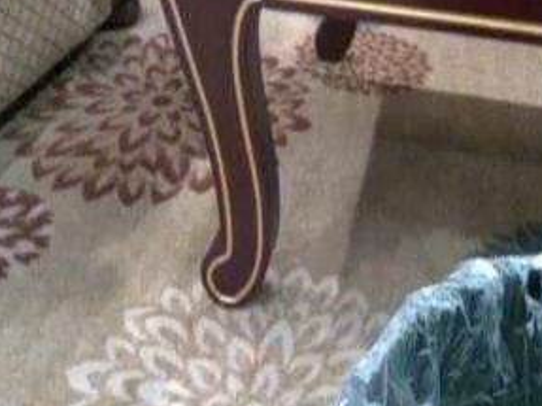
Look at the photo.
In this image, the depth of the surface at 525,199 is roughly 100.1 centimeters.
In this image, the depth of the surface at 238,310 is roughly 83.0 centimeters.
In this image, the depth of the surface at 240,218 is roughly 78.6 centimeters.
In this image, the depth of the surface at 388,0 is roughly 63.3 centimeters.
